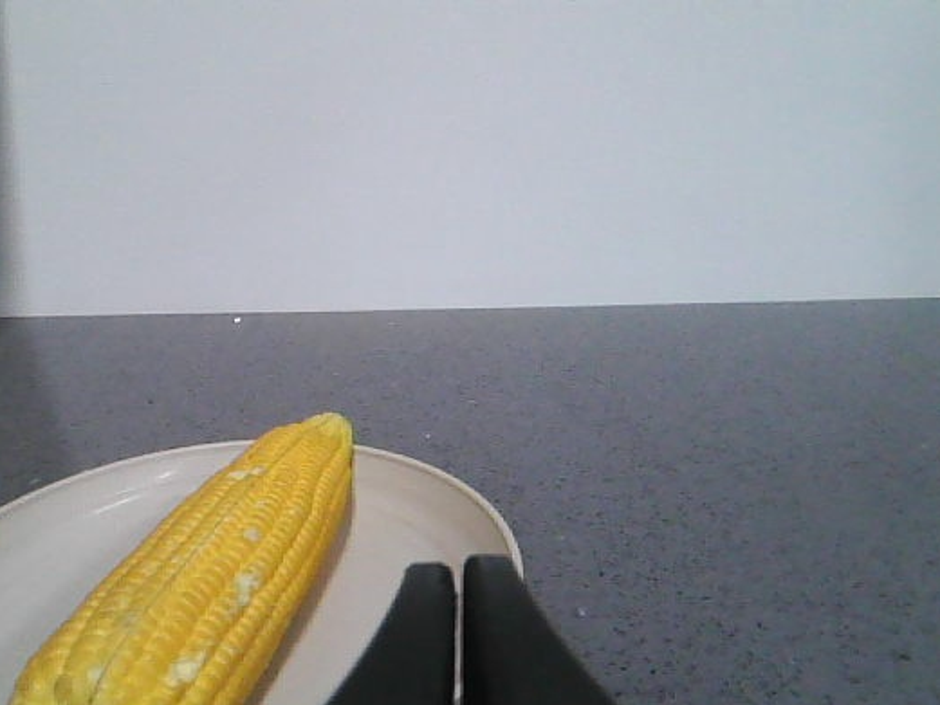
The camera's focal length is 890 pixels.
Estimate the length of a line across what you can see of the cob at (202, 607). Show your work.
Physical span: about 5.5 cm
Opposite edges: (138, 548), (268, 669)
Apparent span = sqrt((268 - 138)^2 + (669 - 548)^2) = 178 px
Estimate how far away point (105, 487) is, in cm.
33.6
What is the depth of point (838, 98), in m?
0.600
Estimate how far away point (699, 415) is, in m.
0.451
